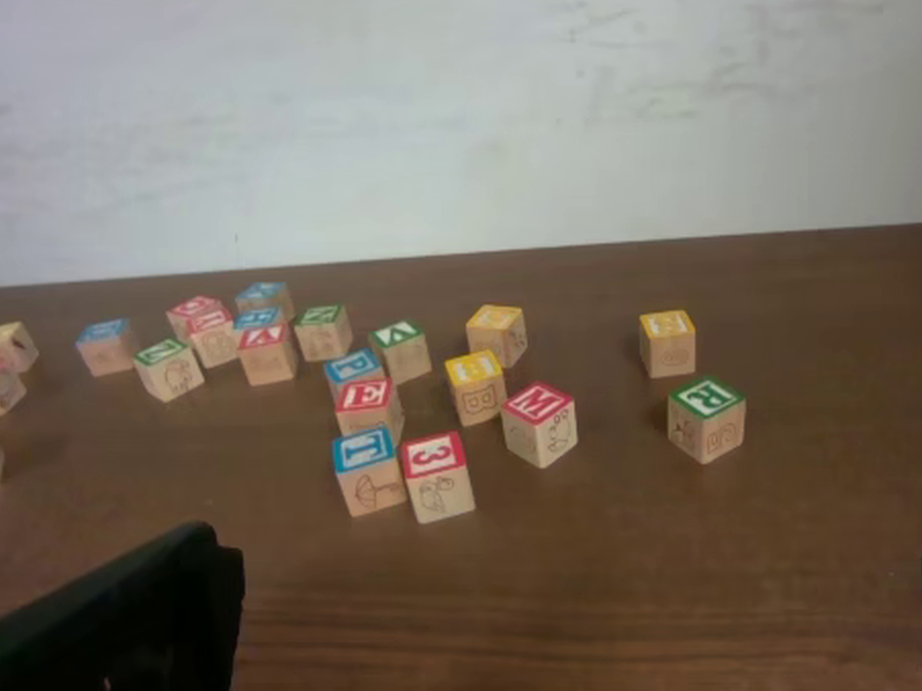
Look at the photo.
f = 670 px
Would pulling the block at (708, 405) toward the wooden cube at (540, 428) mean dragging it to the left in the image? yes
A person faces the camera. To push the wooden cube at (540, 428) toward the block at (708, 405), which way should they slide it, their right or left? left
